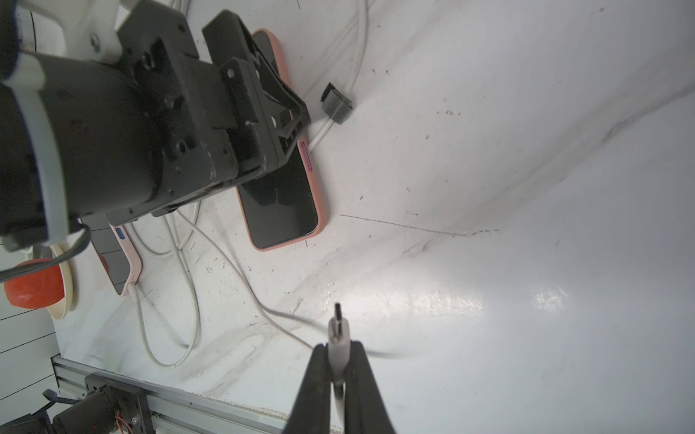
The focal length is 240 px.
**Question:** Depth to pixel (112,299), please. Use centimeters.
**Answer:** 37.3

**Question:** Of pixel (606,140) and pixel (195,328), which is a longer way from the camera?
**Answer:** pixel (195,328)

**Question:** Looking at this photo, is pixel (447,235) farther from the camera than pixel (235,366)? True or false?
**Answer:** False

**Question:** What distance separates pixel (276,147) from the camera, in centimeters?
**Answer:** 12.6

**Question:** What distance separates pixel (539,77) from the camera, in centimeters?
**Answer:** 12.1

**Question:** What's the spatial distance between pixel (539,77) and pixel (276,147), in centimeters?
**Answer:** 13.7

